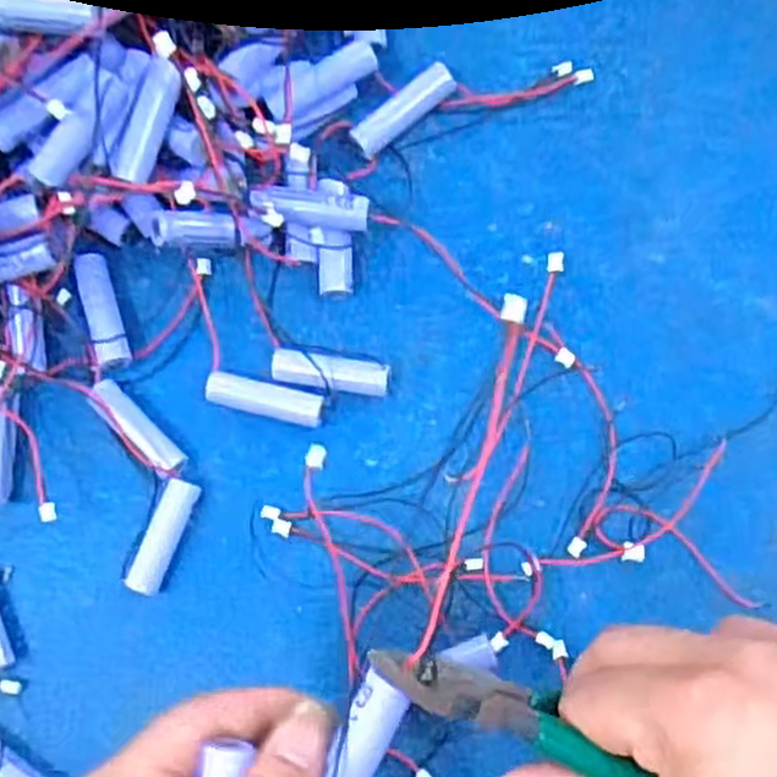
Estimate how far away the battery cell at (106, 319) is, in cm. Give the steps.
Endpoints: (85, 253), (115, 367)
True size ≈ 5.1 cm
Size in pixels = √((115 - 85)² + (367 - 253)²) = 118 px
Focal length ≈ 890 px
Distance from the camera = focal length × true size / size in pixels = 890 × 5.1 / 118 = 38.5 cm
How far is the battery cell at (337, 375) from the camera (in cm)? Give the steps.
Endpoints: (271, 365), (389, 381)
True size ≈ 5.1 cm
Size in pixels = √((389 - 271)² + (381 - 365)²) = 119 px
Distance from the camera = focal length × true size / size in pixels = 890 × 5.1 / 119 = 38.1 cm
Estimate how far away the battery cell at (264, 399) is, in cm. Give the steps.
Endpoints: (205, 386), (322, 413)
True size ≈ 5.1 cm
Size in pixels = √((322 - 205)² + (413 - 386)²) = 120 px
Distance from the camera = focal length × true size / size in pixels = 890 × 5.1 / 120 = 37.8 cm
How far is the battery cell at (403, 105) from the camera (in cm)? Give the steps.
Endpoints: (358, 147), (450, 71)
True size ≈ 5.2 cm
Size in pixels = √((450 - 358)² + (147 - 71)²) = 119 px
Distance from the camera = focal length × true size / size in pixels = 890 × 5.2 / 119 = 38.9 cm
